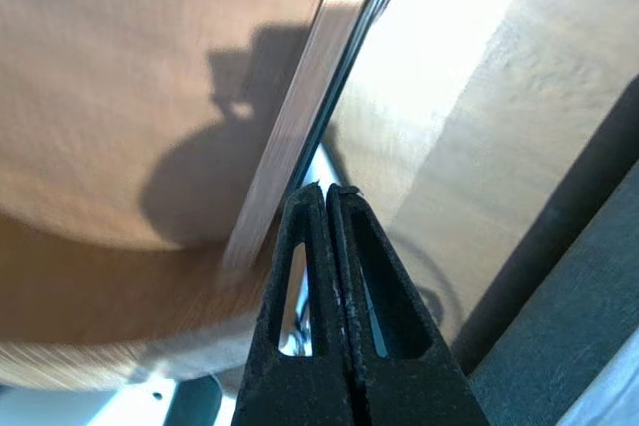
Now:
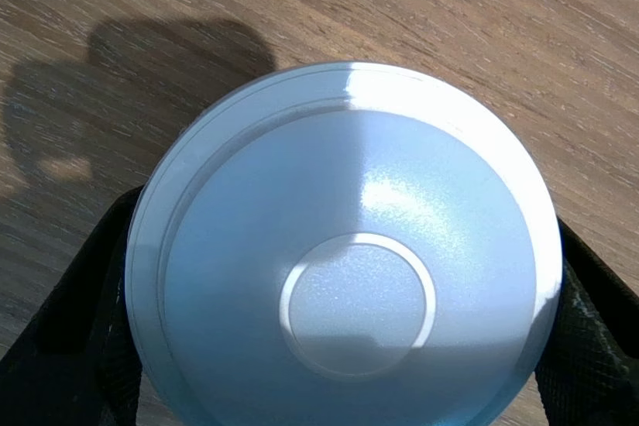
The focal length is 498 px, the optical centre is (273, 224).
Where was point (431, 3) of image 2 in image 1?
out of view
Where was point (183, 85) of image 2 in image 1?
out of view
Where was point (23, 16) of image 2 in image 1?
out of view
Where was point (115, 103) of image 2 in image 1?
out of view
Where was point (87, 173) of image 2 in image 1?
out of view
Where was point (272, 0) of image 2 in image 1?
out of view
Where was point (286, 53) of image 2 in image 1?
out of view
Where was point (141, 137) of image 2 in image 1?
out of view
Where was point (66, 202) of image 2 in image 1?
out of view
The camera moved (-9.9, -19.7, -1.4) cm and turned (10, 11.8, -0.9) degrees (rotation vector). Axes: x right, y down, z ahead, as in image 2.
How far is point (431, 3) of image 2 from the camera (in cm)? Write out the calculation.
Match in image 1: out of view, so can't triangulate
Depth ≈ 13.0 cm
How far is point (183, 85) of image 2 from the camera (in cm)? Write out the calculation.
Match in image 1: out of view, so can't triangulate
Depth ≈ 13.0 cm
